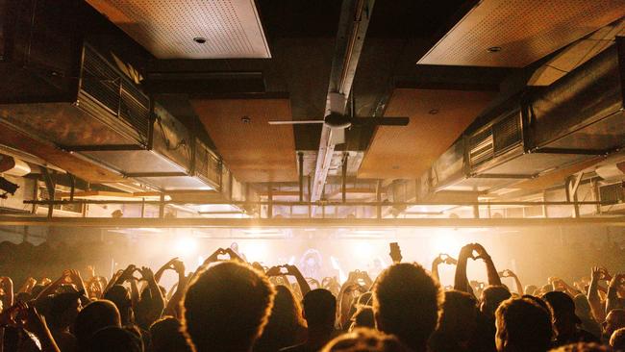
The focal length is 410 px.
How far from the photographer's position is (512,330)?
1.89 metres

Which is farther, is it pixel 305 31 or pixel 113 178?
pixel 113 178

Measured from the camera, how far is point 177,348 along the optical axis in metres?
2.25

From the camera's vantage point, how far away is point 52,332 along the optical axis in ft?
9.87

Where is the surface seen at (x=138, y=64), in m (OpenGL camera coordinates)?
(-1.89, 1.21, -4.47)

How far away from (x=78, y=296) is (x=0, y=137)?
1.70 meters

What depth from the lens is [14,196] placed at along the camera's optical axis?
7324 millimetres

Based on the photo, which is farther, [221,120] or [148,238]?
[148,238]

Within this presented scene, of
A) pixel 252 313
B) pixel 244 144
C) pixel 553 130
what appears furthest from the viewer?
pixel 244 144

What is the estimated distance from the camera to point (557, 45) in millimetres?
3195

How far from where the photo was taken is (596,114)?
10.9ft

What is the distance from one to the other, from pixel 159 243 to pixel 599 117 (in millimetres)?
15755

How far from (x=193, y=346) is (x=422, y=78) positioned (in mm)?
4395

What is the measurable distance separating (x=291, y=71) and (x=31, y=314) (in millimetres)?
3515

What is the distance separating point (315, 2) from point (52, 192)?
201 inches

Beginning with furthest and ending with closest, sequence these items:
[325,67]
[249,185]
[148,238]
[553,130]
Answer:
[148,238], [249,185], [325,67], [553,130]

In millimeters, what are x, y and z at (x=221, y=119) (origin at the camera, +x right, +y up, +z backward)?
(-1041, 645, -4707)

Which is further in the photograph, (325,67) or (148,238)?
(148,238)

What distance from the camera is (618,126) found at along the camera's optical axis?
11.6 ft

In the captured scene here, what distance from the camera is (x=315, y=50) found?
14.2ft

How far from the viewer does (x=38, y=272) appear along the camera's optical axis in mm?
11156

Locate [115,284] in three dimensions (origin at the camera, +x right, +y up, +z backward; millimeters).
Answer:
(-1982, -1090, -4141)

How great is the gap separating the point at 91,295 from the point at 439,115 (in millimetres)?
5692
